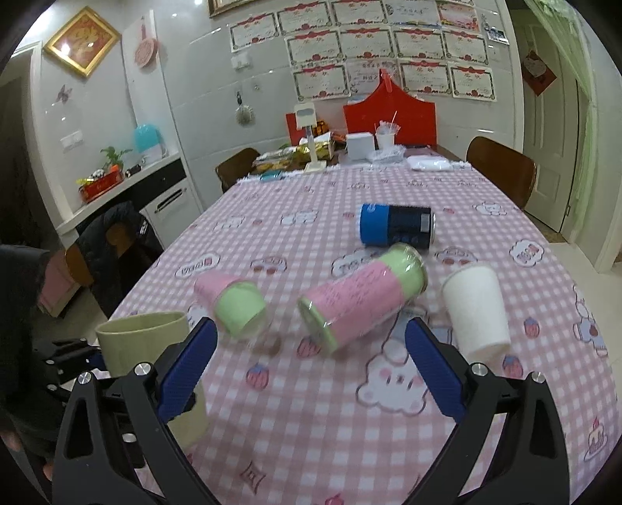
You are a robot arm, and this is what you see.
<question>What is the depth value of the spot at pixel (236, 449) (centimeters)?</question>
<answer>About 16.2 cm.</answer>
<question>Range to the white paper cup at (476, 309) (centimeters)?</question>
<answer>About 18.4 cm.</answer>
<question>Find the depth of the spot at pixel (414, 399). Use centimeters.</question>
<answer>About 17.9 cm.</answer>
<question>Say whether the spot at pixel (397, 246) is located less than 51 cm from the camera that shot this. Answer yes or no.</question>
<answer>Yes.</answer>
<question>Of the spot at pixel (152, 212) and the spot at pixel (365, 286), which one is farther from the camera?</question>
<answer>The spot at pixel (152, 212).</answer>
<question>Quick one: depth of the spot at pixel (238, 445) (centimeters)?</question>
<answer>About 16.5 cm.</answer>
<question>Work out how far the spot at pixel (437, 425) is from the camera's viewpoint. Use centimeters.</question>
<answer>About 15.1 cm.</answer>
